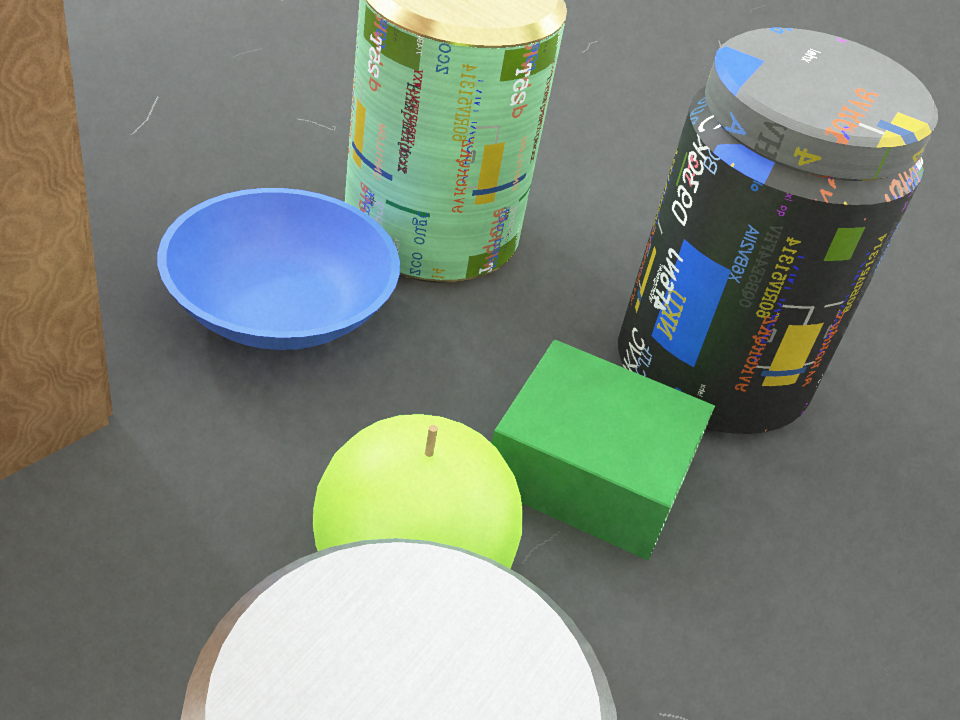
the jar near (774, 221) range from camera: 0.33 m
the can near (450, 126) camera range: 0.39 m
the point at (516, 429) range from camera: 0.35 m
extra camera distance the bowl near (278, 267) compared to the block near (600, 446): 0.08 m
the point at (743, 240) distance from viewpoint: 0.34 m
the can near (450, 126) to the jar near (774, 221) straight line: 0.12 m
